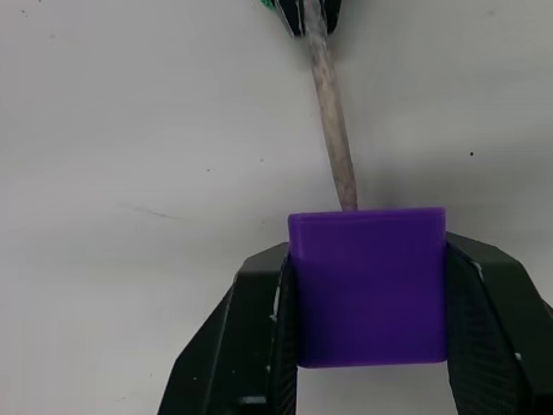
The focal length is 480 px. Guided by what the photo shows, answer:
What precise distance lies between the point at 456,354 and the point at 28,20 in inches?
4.82

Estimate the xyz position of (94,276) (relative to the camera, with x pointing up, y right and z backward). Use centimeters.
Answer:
(-1.6, -4.2, -11.4)

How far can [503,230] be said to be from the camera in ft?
0.35

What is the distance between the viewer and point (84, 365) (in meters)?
0.11

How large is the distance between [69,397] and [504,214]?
0.358 ft

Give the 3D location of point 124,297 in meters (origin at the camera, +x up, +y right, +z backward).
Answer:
(-0.021, -0.035, -0.113)

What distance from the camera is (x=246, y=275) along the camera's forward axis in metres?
0.08

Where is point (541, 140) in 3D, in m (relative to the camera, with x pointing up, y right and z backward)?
(0.016, 0.063, -0.108)

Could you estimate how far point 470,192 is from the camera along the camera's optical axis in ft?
0.35

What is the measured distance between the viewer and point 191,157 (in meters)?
0.11

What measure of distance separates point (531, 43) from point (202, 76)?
80mm

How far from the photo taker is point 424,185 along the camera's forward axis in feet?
0.35

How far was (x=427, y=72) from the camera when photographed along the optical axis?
0.11 meters

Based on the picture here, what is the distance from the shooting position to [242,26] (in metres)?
0.12

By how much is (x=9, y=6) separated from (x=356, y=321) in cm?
11.1

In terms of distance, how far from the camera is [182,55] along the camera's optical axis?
116mm

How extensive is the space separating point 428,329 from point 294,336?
0.02 m
